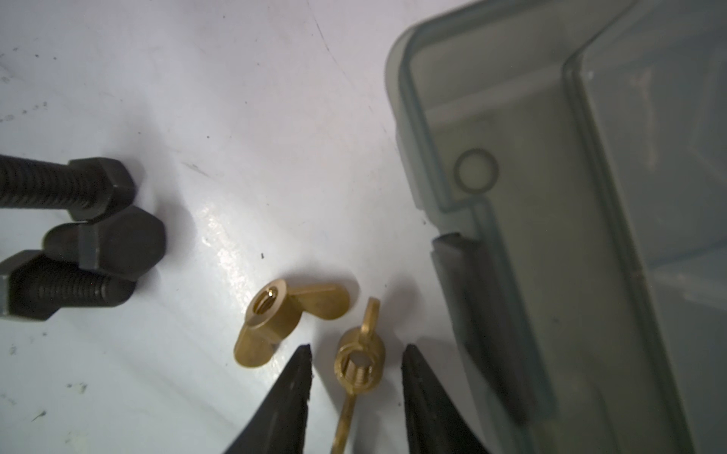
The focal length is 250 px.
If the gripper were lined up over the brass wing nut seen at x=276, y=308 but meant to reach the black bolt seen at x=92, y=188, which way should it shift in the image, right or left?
left
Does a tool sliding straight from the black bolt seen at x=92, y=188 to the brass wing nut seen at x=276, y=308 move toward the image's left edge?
no
